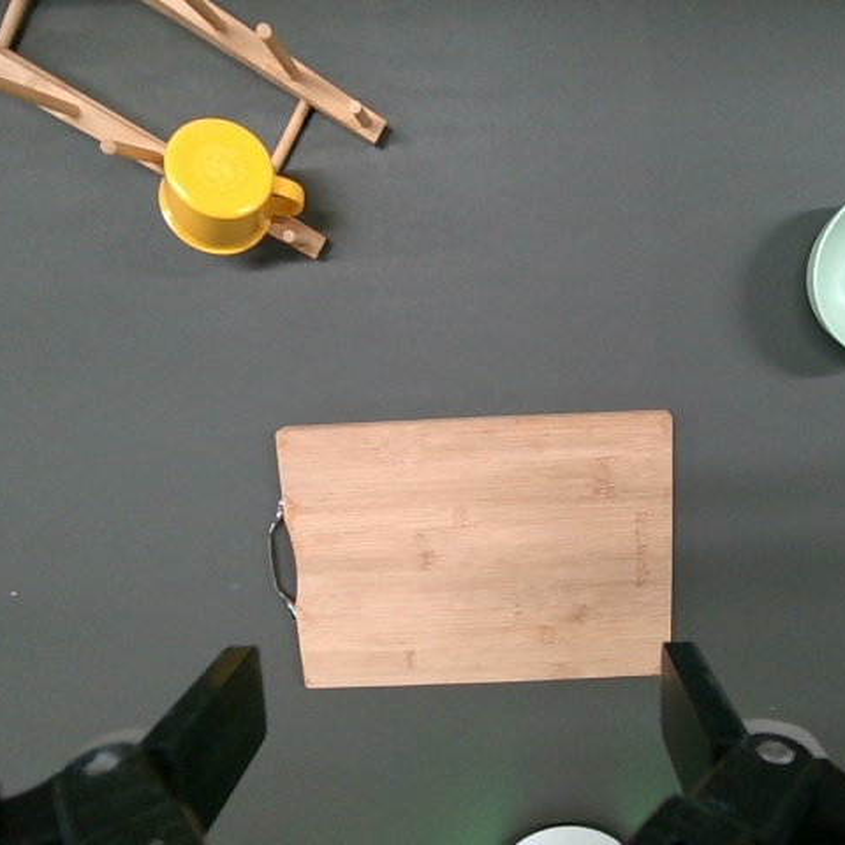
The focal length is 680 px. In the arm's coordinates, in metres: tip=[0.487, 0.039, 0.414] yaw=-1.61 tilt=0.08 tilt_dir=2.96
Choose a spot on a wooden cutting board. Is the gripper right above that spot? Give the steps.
Wooden cutting board: pixel (477, 546)
Going straight down, the gripper lands at: (500, 423)
Offset right in the image ≈ -0.022 m
Offset up in the image ≈ -0.107 m
Image right, in the arm's axes = (cos(yaw), sin(yaw)) = (cos(-1.61), sin(-1.61)) = (-0.039, -0.999)
Image up, in the arm's axes = (-sin(yaw), cos(yaw)) = (0.999, -0.039)
Move = offset right × image right + offset up × image up = -0.022 × (-0.039, -0.999) + (-0.107) × (0.999, -0.039) = (-0.106, 0.026) m
Goal = tip + move = (0.487, 0.039) + (-0.106, 0.026) = (0.381, 0.065) m
Length of the move = √((-0.106)² + 0.026²) = 0.109 m
Lined up (within 0.02 m)? 0.109 ≥ 0.02, so no
